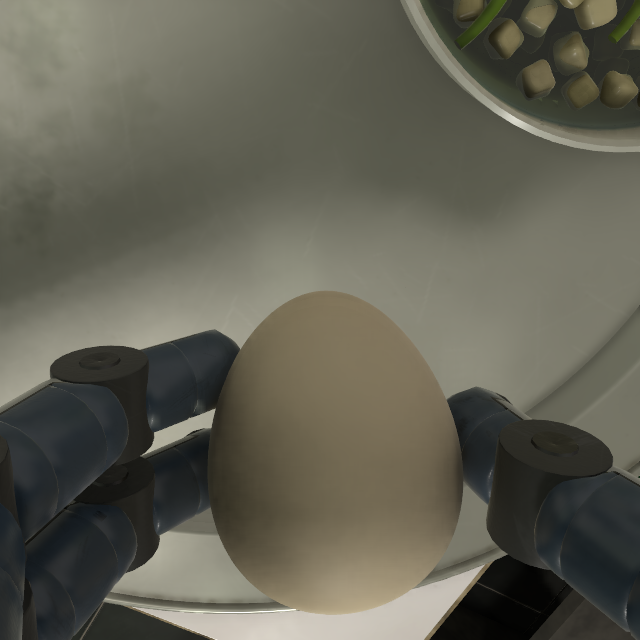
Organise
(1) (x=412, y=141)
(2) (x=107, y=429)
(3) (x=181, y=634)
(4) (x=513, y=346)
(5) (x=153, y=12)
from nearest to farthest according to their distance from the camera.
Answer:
(2) (x=107, y=429) < (5) (x=153, y=12) < (1) (x=412, y=141) < (4) (x=513, y=346) < (3) (x=181, y=634)

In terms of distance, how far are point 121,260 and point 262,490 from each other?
0.609 ft

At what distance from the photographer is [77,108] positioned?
236 mm

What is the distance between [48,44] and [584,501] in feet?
0.784

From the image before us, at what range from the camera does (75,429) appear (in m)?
0.087

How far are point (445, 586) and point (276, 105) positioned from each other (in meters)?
0.267

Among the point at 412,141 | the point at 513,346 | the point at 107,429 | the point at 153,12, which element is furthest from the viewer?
the point at 513,346

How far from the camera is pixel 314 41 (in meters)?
0.234

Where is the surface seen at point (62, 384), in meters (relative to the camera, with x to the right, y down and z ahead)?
(-0.040, 0.010, 0.093)

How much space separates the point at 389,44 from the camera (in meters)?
0.236

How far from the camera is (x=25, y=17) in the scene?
0.735 feet

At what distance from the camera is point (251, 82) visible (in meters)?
0.237

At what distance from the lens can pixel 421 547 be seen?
0.323ft

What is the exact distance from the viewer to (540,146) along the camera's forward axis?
25.4 cm

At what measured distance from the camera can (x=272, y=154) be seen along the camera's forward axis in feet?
0.810

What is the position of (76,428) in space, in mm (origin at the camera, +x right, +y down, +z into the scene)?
(-36, 16, 87)

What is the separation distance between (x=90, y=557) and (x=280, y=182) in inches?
7.25

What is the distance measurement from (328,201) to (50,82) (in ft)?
0.389

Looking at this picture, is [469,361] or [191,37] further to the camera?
[469,361]

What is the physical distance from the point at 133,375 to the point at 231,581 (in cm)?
23.1

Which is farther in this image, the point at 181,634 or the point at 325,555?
the point at 181,634

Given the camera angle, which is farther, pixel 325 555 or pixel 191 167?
pixel 191 167

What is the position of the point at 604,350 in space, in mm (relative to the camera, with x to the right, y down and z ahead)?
(137, 15, 287)
